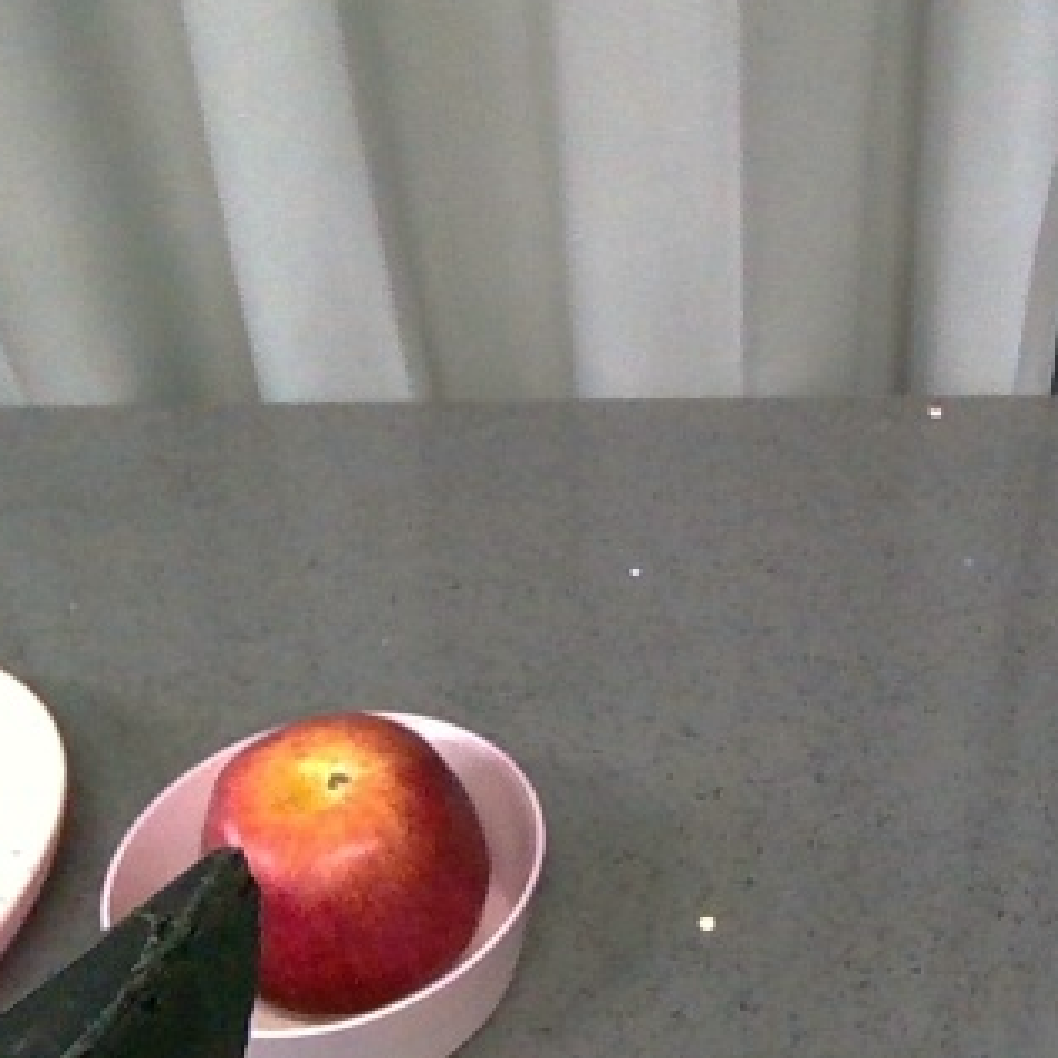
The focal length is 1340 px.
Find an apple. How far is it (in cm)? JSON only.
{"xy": [353, 825], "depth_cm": 34.6}
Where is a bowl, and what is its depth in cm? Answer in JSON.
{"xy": [303, 1056], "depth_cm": 33.8}
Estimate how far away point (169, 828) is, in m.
0.397
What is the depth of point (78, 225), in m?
0.696
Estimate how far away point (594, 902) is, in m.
0.412
